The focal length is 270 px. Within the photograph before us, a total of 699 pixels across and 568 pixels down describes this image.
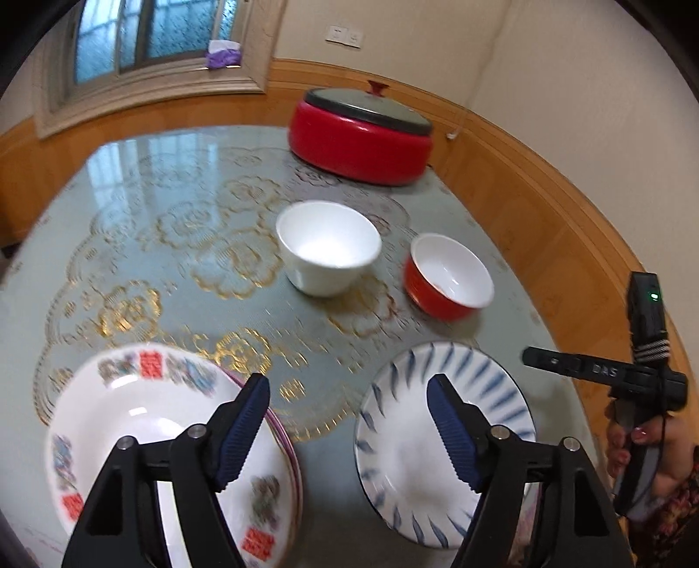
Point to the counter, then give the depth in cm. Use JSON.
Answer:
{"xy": [143, 245], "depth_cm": 26.8}

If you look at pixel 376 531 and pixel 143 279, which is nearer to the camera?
pixel 376 531

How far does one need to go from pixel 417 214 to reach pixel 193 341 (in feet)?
1.371

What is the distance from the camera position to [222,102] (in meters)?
0.876

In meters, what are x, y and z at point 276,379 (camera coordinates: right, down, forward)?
(-0.063, 0.067, 0.226)

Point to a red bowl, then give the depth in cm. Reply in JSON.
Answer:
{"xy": [448, 275], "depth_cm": 34.5}

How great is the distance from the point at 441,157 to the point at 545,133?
0.725 metres

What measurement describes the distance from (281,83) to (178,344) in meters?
1.253

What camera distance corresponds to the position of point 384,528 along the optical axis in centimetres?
16.5

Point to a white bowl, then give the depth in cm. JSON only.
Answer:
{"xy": [327, 247], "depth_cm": 31.5}

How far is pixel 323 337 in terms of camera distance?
0.867 feet

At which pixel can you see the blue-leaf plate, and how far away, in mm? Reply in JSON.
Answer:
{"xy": [411, 444], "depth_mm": 217}

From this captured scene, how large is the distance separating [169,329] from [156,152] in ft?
1.613

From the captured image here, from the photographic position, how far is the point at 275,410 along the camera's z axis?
21.0cm

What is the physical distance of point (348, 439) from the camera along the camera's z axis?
0.689 ft

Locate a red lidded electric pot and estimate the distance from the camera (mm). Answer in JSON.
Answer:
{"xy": [359, 131], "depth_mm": 392}

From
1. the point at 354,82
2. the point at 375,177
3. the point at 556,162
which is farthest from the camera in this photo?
the point at 354,82

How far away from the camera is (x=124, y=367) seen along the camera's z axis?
0.144 m

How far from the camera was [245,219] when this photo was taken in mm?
338

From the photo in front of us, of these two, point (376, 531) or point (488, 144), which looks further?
point (488, 144)

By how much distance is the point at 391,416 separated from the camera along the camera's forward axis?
0.211m

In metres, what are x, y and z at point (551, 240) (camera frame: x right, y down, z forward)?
(0.875, -0.272, 0.880)
